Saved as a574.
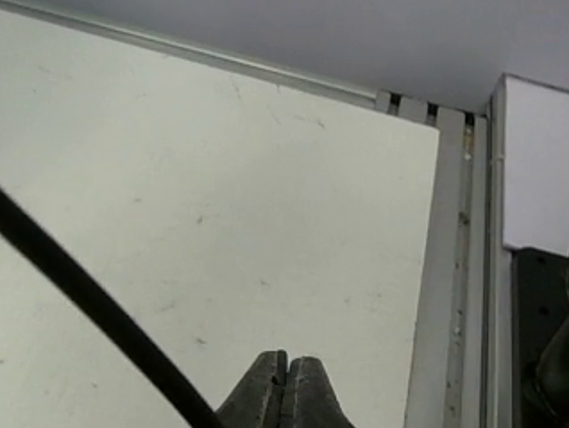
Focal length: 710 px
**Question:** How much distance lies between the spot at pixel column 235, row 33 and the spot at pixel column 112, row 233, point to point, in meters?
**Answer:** Roughly 0.238 metres.

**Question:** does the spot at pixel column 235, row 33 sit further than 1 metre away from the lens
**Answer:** No.

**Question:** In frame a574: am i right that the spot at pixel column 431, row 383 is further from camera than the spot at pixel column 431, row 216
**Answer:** No.

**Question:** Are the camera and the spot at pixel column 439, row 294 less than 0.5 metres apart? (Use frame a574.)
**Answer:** Yes.

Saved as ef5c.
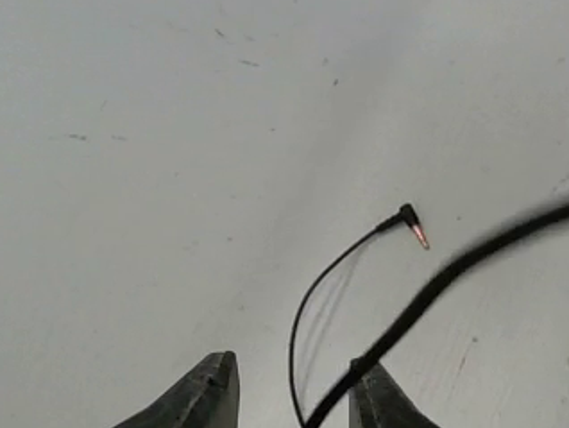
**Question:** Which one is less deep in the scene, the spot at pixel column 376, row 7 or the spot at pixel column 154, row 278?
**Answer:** The spot at pixel column 154, row 278.

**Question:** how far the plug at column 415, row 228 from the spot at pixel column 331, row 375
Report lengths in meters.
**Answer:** Roughly 0.095 metres.

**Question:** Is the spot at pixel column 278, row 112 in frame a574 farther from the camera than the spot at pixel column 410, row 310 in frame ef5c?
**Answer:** Yes.

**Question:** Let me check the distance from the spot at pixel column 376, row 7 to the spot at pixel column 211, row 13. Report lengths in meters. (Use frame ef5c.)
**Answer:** Roughly 0.127 metres.

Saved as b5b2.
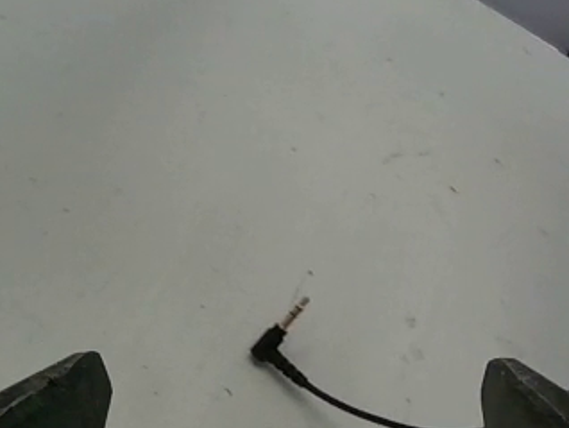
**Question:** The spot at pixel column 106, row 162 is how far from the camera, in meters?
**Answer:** Roughly 0.290 metres.

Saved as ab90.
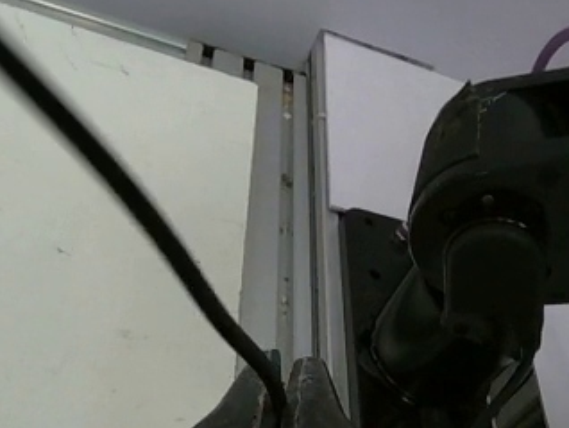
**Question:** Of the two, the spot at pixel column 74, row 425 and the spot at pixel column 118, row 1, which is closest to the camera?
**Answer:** The spot at pixel column 74, row 425.

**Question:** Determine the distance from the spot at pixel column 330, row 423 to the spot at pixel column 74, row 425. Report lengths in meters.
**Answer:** Roughly 0.192 metres.

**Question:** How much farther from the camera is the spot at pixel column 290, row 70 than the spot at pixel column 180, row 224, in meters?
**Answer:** Roughly 0.180 metres.

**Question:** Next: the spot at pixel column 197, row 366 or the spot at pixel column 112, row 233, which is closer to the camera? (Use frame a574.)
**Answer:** The spot at pixel column 197, row 366.

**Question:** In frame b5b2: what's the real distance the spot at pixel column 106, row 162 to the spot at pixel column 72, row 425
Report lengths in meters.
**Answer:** Roughly 0.174 metres.

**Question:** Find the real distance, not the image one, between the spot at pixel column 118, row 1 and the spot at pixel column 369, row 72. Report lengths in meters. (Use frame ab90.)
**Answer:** Roughly 0.183 metres.

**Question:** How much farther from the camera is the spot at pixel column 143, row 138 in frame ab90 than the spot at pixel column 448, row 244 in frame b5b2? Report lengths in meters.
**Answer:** 0.056 metres.

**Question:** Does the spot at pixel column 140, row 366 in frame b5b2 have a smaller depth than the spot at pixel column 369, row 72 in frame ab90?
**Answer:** Yes.

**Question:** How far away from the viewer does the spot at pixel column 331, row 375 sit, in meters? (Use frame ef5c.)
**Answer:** Roughly 0.361 metres.

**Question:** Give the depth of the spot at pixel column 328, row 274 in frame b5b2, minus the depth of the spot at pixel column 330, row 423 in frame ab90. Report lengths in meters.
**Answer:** 0.196 metres.

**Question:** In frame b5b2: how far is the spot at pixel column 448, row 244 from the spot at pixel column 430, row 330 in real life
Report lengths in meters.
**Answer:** Roughly 0.057 metres.

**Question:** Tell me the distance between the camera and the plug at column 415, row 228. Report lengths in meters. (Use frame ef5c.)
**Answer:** Roughly 0.391 metres.

